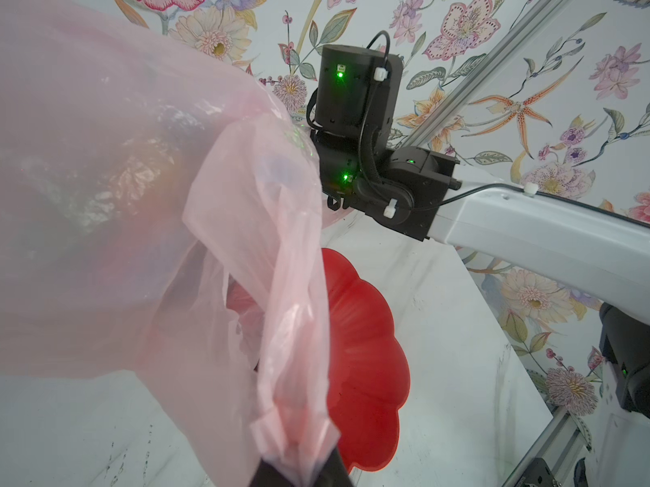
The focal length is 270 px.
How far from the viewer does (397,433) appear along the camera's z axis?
0.32 m

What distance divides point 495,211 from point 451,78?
699 mm

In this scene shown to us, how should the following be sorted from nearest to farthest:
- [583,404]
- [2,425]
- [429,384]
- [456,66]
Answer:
[2,425], [429,384], [583,404], [456,66]

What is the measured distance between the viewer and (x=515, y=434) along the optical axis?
0.53 meters

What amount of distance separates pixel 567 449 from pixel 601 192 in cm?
48.7

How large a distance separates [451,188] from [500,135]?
663 millimetres

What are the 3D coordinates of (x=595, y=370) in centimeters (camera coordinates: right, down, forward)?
(56.1, 24.8, 63.3)

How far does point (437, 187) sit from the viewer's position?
0.23 metres

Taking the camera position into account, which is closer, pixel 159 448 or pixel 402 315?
pixel 159 448

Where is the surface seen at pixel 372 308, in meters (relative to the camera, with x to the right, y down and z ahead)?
(0.067, 0.090, 0.416)

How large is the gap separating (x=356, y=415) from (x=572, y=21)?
2.874 feet

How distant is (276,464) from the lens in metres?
0.06

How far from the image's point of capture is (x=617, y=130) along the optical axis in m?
0.60

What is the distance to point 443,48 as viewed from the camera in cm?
67.7

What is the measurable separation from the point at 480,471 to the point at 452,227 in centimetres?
40.6

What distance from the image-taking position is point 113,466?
214mm

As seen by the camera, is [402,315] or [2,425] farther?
[402,315]

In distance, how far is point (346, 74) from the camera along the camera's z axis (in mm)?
215

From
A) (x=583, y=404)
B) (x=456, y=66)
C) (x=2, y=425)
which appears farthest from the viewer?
(x=456, y=66)

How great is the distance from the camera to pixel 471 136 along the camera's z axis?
801 millimetres

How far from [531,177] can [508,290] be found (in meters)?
0.27

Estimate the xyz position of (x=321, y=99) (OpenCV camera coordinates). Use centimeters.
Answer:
(-0.4, -11.5, 23.1)

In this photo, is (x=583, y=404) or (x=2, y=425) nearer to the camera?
(x=2, y=425)
